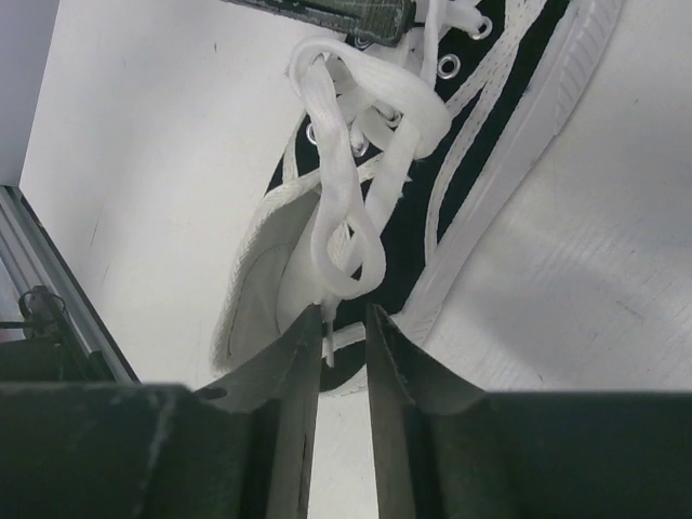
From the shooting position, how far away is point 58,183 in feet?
1.51

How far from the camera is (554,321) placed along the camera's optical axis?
17.2 cm

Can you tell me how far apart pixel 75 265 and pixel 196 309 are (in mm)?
215

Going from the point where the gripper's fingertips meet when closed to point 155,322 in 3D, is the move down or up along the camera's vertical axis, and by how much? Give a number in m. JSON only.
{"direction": "down", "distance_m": 0.030}

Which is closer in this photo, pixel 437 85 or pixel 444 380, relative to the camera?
pixel 444 380

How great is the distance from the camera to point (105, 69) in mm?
397

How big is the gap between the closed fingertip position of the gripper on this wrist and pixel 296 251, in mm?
50

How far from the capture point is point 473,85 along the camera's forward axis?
14.5cm

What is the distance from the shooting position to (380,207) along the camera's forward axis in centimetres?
13.1

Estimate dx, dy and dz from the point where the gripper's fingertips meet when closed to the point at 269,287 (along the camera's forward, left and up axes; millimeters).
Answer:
(38, 33, 8)

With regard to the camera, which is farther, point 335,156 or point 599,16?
point 599,16

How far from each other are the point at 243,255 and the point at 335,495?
15.5 cm

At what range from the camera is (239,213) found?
11.18 inches

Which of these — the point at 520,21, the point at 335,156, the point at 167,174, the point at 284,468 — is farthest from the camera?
the point at 167,174

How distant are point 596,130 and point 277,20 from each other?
20.0 centimetres

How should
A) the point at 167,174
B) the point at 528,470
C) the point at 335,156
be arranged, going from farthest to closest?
1. the point at 167,174
2. the point at 335,156
3. the point at 528,470

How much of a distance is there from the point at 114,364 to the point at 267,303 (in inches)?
11.05

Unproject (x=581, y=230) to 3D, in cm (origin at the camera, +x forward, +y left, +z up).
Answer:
(16.6, -9.3, 1.4)

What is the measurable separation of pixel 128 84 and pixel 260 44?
0.559 ft

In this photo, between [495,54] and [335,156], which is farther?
[495,54]

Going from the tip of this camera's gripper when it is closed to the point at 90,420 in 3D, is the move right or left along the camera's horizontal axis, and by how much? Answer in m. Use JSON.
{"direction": "left", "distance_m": 0.018}

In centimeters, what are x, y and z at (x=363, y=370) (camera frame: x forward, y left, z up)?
(17.6, -0.7, -4.4)

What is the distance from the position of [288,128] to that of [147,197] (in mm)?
164

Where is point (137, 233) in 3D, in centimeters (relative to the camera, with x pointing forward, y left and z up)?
(36.2, 18.1, 2.8)

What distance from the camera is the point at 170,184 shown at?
33.3 centimetres

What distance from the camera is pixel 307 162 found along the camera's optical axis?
154mm

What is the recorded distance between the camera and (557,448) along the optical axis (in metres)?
0.03
